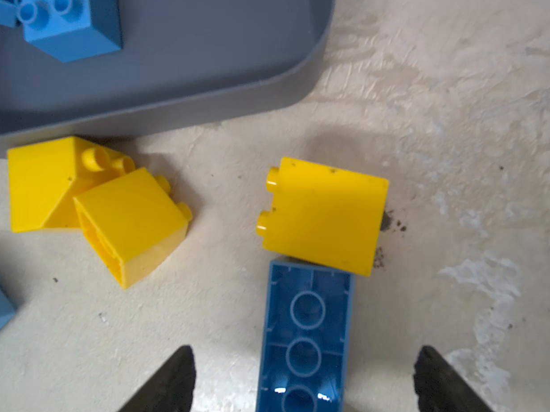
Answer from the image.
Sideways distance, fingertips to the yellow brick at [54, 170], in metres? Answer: Left: 0.095 metres
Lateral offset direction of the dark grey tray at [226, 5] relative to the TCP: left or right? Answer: Left
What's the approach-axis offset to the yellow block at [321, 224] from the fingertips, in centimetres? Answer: Roughly 2.8 centimetres
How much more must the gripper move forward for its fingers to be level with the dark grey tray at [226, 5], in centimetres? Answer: Roughly 10.7 centimetres
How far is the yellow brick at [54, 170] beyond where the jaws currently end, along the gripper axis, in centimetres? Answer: Roughly 4.7 centimetres
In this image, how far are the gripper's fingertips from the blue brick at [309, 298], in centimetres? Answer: Roughly 2.6 centimetres
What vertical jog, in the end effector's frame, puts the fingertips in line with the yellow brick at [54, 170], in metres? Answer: Up: 0.046 metres
